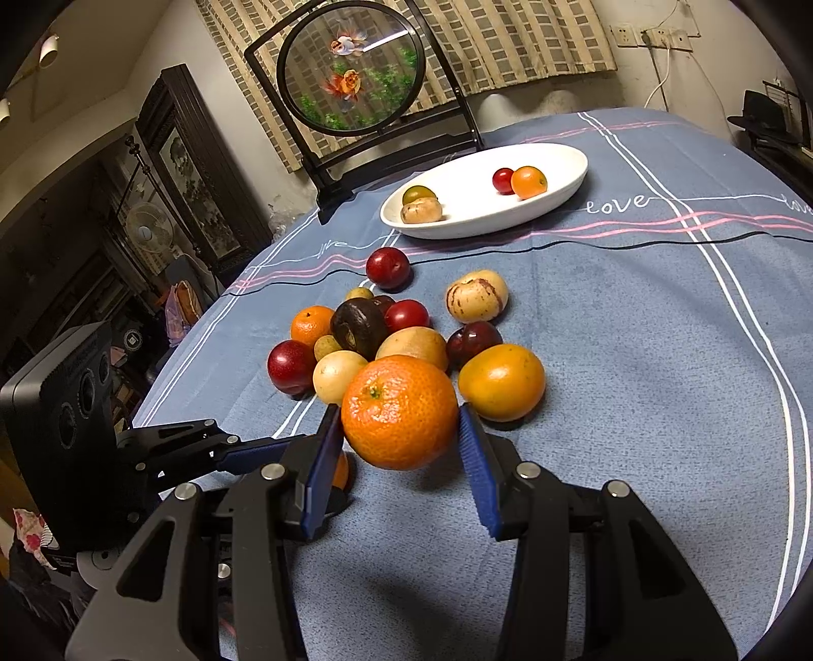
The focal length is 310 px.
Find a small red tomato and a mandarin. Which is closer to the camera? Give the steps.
Small red tomato: at (407, 313), depth ≈ 21.0 cm
Mandarin: at (399, 407), depth ≈ 10.5 cm
Depths: 10.5 < 21.0
Closer to the camera: mandarin
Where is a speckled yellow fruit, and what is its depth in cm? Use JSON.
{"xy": [503, 380], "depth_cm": 13.0}
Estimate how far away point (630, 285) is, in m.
0.159
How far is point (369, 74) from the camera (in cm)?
43.2
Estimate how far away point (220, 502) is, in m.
0.065
